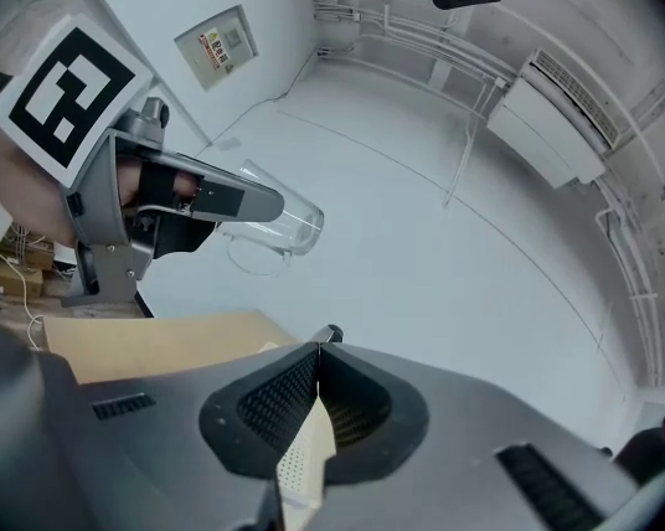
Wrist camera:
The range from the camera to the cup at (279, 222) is 170 mm.
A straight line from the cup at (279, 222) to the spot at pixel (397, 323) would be 1007 mm long.
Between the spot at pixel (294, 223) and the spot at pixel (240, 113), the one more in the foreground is the spot at pixel (294, 223).
